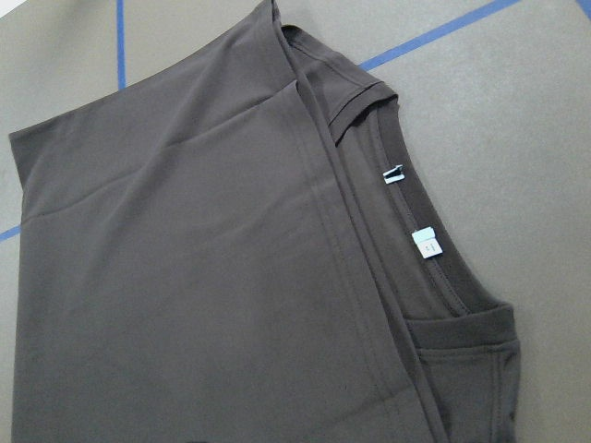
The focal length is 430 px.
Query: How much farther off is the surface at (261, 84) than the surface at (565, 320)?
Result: 149 millimeters
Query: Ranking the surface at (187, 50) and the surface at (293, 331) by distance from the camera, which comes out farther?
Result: the surface at (187, 50)
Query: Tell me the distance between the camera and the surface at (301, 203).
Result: 320 millimeters
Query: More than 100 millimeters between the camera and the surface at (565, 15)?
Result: yes
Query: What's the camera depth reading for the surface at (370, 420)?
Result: 250 millimeters
